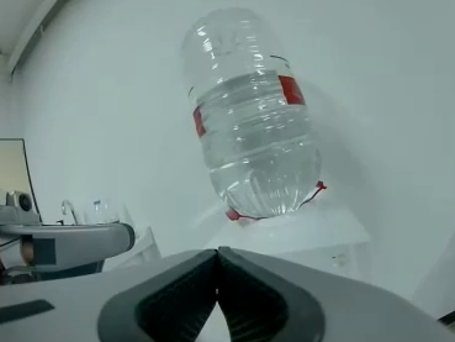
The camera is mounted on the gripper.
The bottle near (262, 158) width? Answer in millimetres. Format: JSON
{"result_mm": 209}
